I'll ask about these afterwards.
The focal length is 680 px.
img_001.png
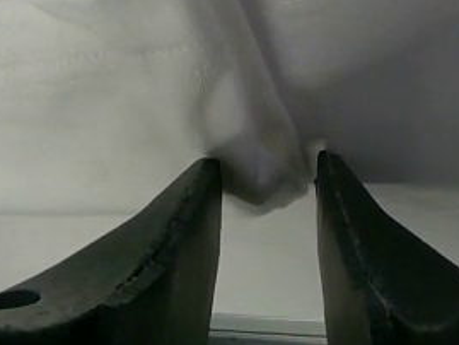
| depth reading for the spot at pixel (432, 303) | 7.3 centimetres |
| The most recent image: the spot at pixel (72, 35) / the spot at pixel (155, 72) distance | 1.9 centimetres |
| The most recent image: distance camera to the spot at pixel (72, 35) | 14.1 centimetres |
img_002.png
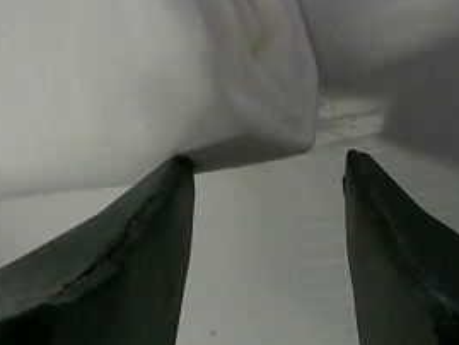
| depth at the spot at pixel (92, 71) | 14.6 centimetres |
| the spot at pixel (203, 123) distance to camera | 13.8 centimetres |
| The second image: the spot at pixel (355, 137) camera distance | 15.8 centimetres |
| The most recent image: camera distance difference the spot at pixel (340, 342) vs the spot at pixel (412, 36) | 5.8 centimetres |
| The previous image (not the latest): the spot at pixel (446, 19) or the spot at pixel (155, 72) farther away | the spot at pixel (155, 72) |
